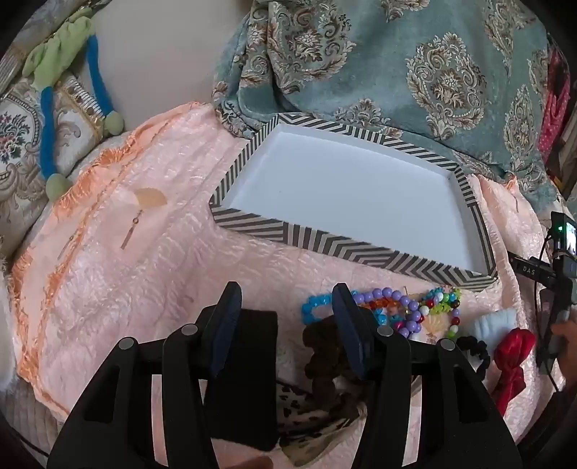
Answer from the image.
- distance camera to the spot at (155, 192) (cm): 27.3
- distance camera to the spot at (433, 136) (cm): 34.4
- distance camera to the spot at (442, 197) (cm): 28.2
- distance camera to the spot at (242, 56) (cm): 30.7
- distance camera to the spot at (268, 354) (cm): 13.5
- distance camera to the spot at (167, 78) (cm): 39.2
